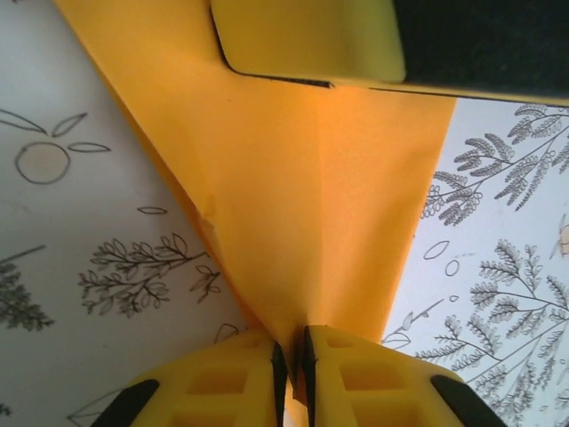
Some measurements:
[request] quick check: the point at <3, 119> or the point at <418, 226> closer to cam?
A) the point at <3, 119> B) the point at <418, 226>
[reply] A) the point at <3, 119>
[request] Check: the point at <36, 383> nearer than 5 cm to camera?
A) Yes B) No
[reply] B) No
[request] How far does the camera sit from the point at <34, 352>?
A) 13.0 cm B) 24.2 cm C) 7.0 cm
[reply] C) 7.0 cm
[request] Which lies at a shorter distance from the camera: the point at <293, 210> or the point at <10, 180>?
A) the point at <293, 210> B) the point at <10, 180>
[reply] B) the point at <10, 180>
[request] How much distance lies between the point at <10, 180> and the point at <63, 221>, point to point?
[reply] 1.1 cm.
